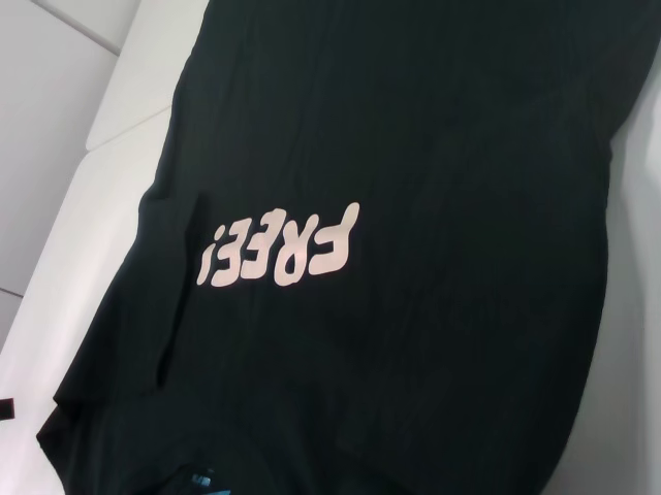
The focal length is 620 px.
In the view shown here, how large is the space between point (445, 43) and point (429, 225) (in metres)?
0.124

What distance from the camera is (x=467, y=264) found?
297mm

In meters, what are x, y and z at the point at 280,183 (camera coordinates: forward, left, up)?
(0.453, 0.041, 0.048)

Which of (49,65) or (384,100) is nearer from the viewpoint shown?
(384,100)

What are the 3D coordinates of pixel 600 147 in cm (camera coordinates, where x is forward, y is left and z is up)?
(27.2, -11.4, 4.4)

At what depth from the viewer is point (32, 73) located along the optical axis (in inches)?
35.13

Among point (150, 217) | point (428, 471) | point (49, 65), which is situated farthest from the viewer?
point (49, 65)

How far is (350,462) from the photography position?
300 millimetres

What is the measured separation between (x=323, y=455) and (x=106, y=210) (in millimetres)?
490

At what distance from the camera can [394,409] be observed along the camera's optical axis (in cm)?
29.4

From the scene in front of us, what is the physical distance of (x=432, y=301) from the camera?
0.304 metres

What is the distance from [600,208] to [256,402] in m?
0.219

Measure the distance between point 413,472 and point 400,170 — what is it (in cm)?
16.8

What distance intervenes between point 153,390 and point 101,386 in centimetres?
7.6

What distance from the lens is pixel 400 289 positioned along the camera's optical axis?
32.3 cm

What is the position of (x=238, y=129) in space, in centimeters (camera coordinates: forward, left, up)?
(53.8, 8.5, 10.3)

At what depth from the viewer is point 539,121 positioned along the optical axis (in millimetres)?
301

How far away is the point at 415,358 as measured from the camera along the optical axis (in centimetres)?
29.7

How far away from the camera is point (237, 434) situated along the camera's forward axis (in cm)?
37.1

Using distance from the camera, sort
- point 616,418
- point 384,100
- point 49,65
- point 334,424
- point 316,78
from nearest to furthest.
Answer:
point 616,418 → point 334,424 → point 384,100 → point 316,78 → point 49,65

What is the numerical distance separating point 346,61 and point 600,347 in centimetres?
29.1

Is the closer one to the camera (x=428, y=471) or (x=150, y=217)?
(x=428, y=471)

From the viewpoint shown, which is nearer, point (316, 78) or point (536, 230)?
point (536, 230)
